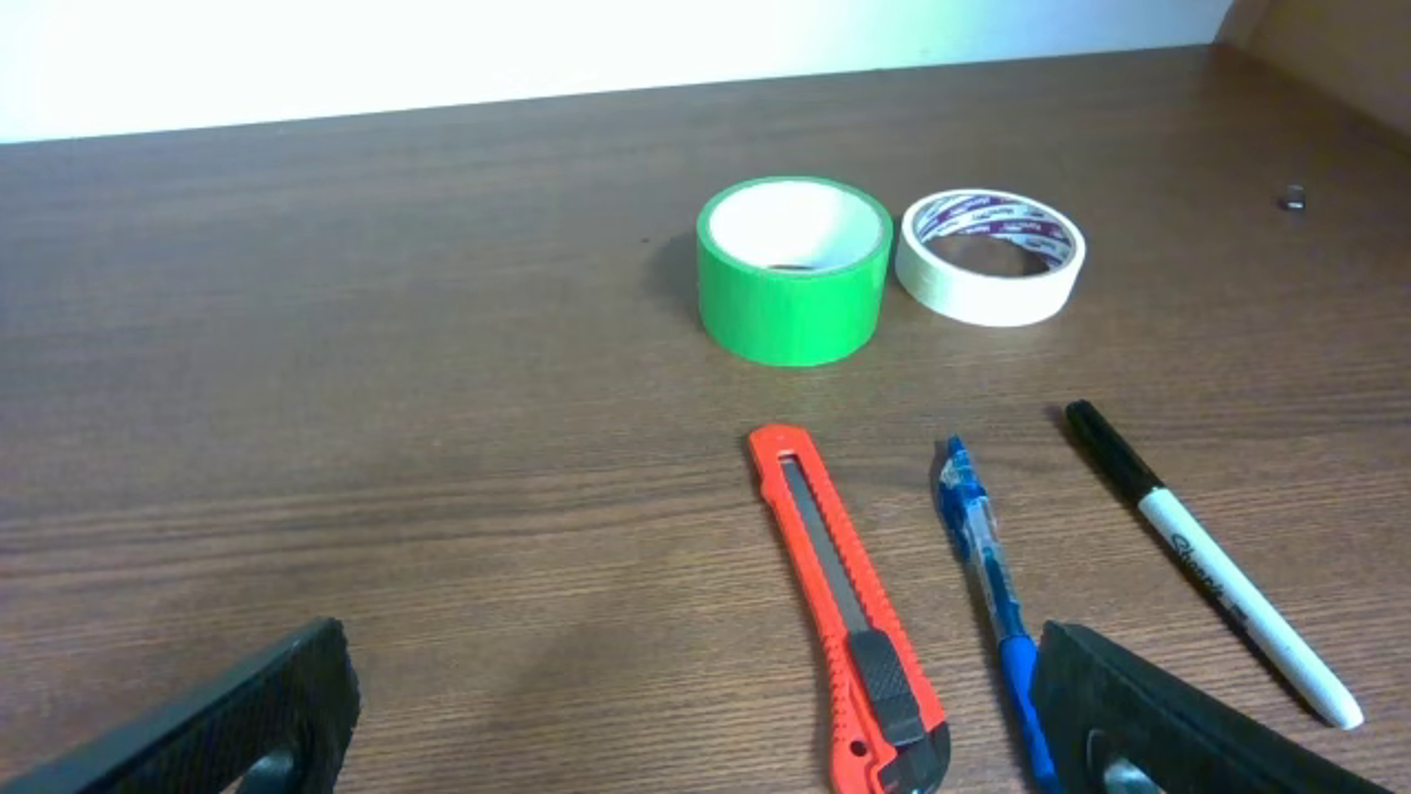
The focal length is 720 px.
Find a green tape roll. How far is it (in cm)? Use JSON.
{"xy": [790, 230], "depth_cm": 37.4}
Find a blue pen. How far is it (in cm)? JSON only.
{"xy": [962, 503], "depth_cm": 26.6}
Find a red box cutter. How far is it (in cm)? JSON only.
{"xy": [889, 715], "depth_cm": 20.7}
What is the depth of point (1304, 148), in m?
0.476
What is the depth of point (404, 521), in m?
0.275
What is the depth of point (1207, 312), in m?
0.354
